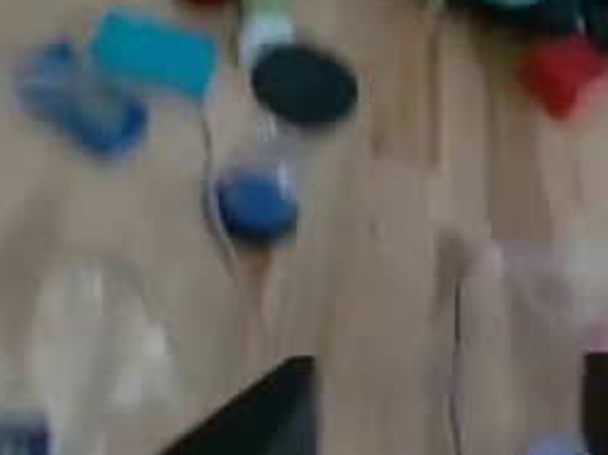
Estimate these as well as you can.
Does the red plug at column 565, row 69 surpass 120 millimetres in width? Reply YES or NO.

NO

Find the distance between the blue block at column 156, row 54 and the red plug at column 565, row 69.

approx. 268 millimetres

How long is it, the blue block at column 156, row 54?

approx. 63 millimetres

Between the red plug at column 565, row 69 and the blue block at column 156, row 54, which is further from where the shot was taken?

the red plug

